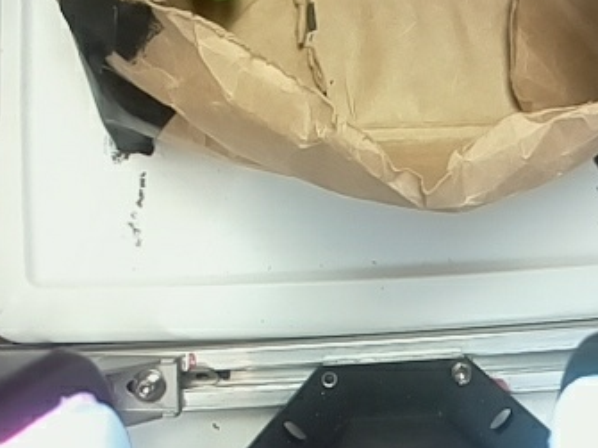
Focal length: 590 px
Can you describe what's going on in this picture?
The view looks down on an open, crumpled paper bag sitting on a white surface with a raised rim and some dark marks on it. Along the bottom there is a metal rail, with a black angular part in front of it. Dark, blurry shapes with pale ends poke in at the two lower corners, probably the gripper's fingers.
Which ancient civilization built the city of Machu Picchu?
The Inca
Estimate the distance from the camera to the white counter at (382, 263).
28.7 cm
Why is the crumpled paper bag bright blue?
The paper bag isn't blue; it's brown.
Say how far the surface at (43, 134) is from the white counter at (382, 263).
18.2 cm
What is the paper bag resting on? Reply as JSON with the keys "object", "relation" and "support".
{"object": "paper bag", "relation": "on", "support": "white surface"}
